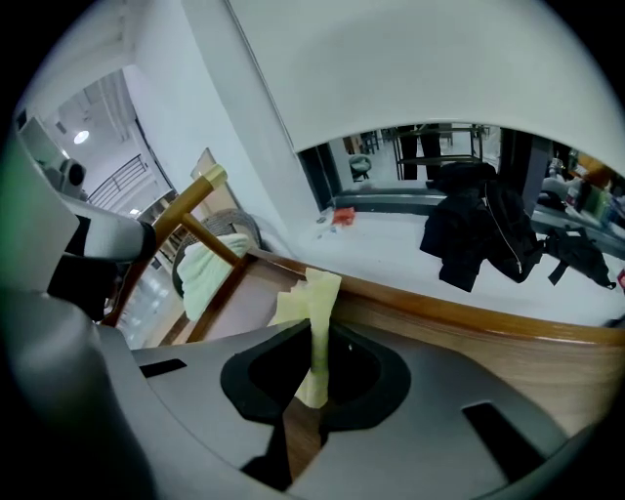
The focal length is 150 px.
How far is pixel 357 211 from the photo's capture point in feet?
2.376

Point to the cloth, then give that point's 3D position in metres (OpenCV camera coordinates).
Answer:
(315, 292), at (-0.002, 0.034, 0.113)

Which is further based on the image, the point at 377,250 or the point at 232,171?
the point at 232,171

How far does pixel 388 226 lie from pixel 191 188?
615 mm

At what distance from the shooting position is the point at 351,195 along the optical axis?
782mm

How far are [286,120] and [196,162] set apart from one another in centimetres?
71.9

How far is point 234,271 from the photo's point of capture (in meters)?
0.203

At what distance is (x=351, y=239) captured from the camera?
597 millimetres

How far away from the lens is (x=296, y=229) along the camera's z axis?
0.702 meters

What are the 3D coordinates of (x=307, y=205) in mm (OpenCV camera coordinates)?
(-56, -221, 729)

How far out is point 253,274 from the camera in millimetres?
193

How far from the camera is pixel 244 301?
168 millimetres

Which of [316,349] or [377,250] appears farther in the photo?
[377,250]

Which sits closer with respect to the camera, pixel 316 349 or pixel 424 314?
pixel 424 314

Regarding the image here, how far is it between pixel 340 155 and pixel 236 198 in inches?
27.06

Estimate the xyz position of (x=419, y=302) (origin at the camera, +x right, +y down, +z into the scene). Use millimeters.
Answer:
(63, 33, 79)

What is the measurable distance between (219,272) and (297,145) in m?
0.596

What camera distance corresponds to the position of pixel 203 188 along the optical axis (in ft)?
0.522
